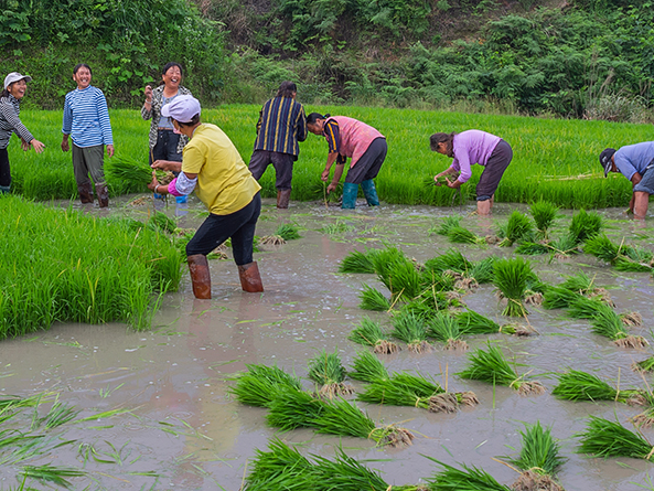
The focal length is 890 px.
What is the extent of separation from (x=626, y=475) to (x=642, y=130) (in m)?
11.7

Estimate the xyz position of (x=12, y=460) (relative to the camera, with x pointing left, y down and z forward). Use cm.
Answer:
(138, 93, 397)

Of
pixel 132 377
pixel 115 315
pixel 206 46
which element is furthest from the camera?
pixel 206 46

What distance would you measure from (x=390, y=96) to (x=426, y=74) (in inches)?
62.3

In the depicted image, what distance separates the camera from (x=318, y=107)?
1647cm

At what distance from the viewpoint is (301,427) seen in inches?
174

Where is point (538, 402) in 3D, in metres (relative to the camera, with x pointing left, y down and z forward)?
(-1.09, 0.80, 4.78)

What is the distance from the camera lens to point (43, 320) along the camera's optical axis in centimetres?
580

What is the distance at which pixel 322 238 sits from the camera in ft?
28.2

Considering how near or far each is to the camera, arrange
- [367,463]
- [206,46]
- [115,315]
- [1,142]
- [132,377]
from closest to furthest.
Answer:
[367,463] → [132,377] → [115,315] → [1,142] → [206,46]

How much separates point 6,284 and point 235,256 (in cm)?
174

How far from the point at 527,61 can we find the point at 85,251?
684 inches

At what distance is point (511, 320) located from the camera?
6.13 m

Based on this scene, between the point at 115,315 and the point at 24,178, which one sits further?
the point at 24,178

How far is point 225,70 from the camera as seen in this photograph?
18688mm

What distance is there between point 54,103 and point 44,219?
9.49 metres

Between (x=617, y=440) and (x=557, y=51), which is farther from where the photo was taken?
(x=557, y=51)

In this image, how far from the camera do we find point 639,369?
5.25 m

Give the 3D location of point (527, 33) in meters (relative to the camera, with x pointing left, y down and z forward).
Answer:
(-5.21, -5.53, 22.88)

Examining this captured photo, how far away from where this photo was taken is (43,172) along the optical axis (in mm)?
10178

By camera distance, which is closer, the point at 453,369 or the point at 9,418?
the point at 9,418

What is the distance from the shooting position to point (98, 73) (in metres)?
17.0

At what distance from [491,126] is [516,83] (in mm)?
6655
